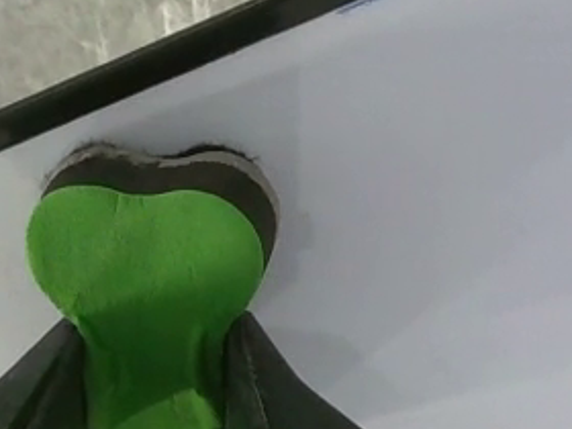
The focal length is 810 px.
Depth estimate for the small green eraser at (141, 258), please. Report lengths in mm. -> 122 millimetres.
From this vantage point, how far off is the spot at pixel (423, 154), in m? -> 0.14 metres.
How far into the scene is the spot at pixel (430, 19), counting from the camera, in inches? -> 5 inches.
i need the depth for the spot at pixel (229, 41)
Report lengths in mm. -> 127 millimetres.
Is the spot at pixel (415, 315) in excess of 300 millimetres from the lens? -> No.
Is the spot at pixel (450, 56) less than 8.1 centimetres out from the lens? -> No.
